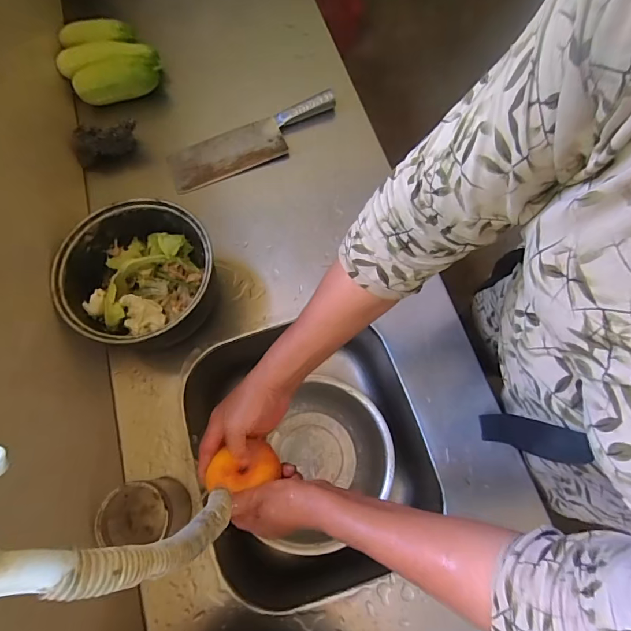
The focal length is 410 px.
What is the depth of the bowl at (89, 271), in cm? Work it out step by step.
Endpoints: (50, 269), (213, 269)
Actual size ≈ 23.5 cm
Apparent size = 213 - 50 = 163 px
Distance from the camera = focal length × actual size / apparent size = 410 × 23.5 / 163 = 59.1 cm
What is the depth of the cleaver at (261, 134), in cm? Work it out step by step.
Endpoints: (171, 174), (335, 106)
Actual size ≈ 31.0 cm
Apparent size = √((335 - 171)² + (174 - 106)²) = 178 px
Distance from the camera = focal length × actual size / apparent size = 410 × 31.0 / 178 = 71.4 cm
